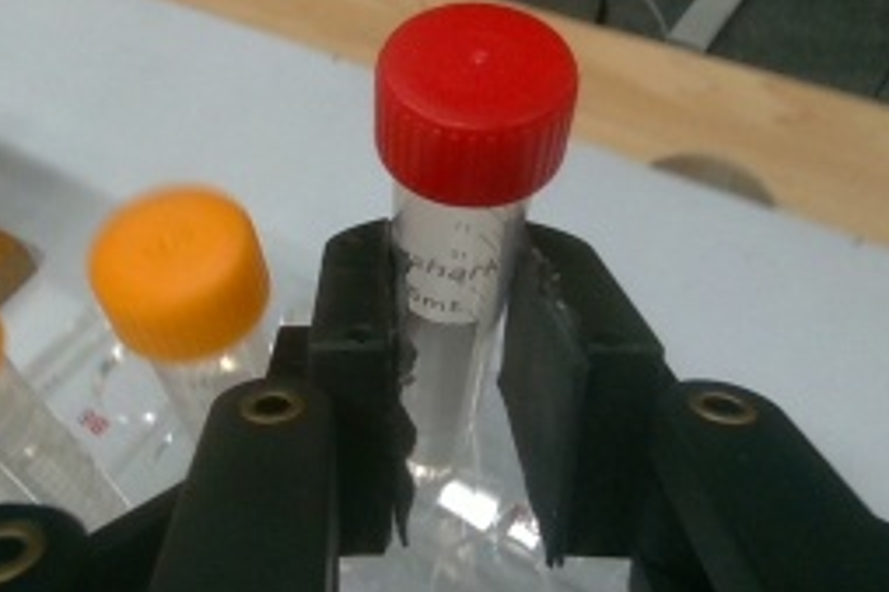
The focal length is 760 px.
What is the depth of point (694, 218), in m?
0.25
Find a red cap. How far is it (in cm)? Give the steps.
Location: (477, 71)
Opposite edges: (476, 5), (476, 204)
Span in pixels = 204 - 5 = 199 px
Physical span ≈ 1.7 cm
Distance = focal length * physical span / span in pixels = 760 * 1.7 / 199 = 6.5 cm
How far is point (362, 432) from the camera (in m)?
0.07
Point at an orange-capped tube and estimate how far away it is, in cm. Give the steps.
Location: (180, 274)
Opposite edges: (125, 346), (260, 246)
Span in pixels = sqrt((260 - 125)^2 + (346 - 246)^2) = 168 px
Physical span ≈ 2.0 cm
Distance = focal length * physical span / span in pixels = 760 * 2.0 / 168 = 9.0 cm
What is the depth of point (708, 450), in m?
0.06
